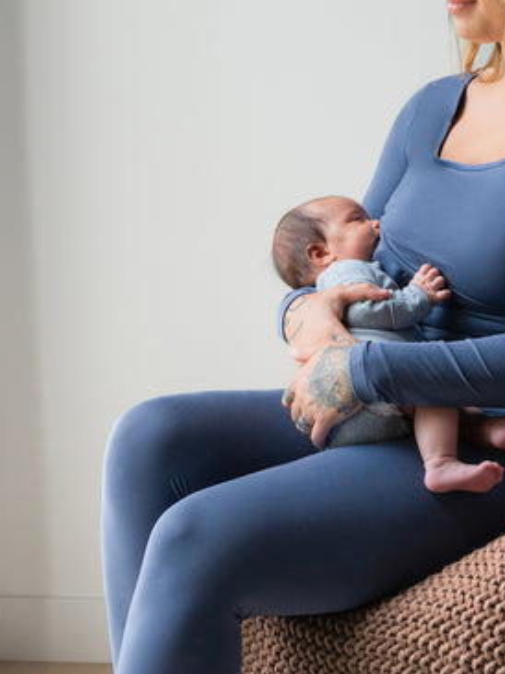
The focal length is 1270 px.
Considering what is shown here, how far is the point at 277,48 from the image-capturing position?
213 cm

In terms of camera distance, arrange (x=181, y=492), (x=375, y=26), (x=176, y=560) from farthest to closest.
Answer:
(x=375, y=26) → (x=181, y=492) → (x=176, y=560)

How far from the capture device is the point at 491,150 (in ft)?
5.00

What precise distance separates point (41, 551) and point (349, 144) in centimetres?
91

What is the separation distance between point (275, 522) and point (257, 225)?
947 millimetres

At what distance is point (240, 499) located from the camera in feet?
4.36

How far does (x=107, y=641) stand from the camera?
2.26 meters

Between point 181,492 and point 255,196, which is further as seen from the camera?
point 255,196

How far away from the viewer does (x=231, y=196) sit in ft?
7.13

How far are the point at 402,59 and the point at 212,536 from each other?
108 centimetres

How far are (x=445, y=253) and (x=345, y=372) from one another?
22 cm

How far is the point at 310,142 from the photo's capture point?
2.14 meters

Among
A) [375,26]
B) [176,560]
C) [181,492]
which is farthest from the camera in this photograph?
[375,26]

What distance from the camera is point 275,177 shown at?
2.16 m

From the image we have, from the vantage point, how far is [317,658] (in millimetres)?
1365

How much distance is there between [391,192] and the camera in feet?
5.67

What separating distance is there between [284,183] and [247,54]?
219 mm

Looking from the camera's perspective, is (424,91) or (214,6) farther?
(214,6)

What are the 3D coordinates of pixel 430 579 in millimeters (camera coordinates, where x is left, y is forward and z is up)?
(-190, 1335, -260)

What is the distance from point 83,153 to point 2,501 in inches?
25.2

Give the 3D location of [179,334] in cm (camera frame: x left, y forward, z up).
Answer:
(13, 222, 0)

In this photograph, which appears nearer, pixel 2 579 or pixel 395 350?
pixel 395 350

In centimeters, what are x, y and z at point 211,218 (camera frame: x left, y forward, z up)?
(7, 219, 20)
